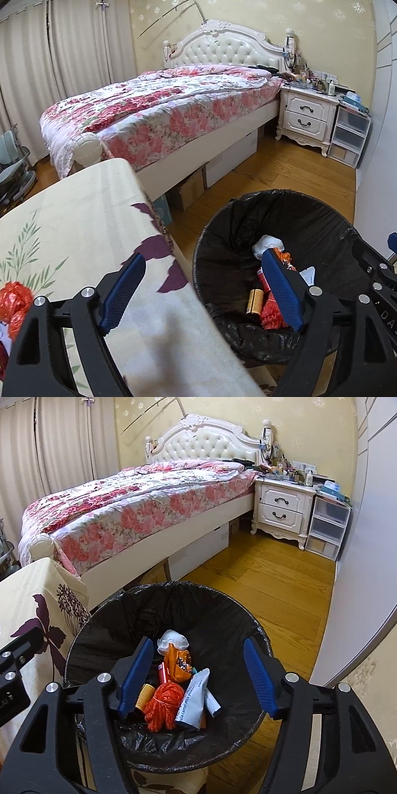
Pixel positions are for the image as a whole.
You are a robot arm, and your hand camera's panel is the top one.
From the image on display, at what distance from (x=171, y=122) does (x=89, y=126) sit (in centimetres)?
31.3

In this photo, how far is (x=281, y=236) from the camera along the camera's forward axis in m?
0.333

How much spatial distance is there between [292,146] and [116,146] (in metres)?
1.599

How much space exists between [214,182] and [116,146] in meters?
0.782

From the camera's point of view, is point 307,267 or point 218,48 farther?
point 218,48

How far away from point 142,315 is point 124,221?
10.8cm

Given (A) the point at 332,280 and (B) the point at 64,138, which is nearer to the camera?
(A) the point at 332,280

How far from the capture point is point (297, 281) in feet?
0.253

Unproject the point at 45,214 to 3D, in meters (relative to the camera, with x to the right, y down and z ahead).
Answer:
(-0.236, 0.021, 0.217)

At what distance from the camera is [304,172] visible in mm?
1283

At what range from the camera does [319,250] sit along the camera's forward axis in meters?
0.271

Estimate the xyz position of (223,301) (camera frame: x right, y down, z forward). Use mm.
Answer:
(31, 129, 208)

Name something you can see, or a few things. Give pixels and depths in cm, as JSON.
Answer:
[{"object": "tabletop", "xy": [84, 219], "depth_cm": 20.3}]

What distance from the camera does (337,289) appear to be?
208 mm

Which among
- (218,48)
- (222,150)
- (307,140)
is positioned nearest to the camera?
(222,150)

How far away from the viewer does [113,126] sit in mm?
545

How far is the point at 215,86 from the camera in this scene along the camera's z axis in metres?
0.897

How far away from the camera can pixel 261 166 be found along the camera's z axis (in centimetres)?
136.9
